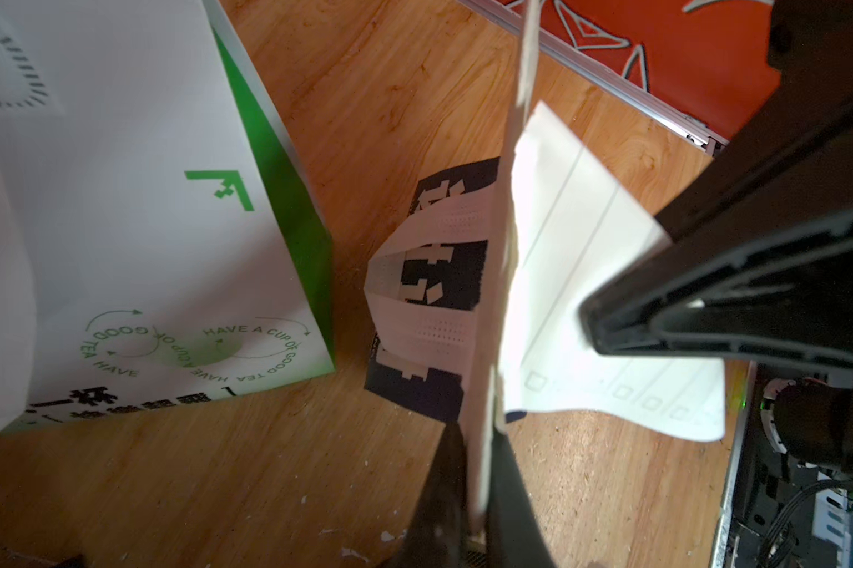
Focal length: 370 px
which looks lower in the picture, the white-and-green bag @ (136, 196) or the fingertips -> the fingertips
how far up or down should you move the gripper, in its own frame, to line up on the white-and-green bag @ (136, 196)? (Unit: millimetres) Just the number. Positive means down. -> -37
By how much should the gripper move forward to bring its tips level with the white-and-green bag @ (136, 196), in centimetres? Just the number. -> 6.3
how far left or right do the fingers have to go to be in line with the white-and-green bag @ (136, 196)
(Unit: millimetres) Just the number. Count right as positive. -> -122
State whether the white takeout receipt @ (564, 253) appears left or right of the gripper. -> right
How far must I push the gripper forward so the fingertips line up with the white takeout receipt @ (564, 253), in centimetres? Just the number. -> 0.9
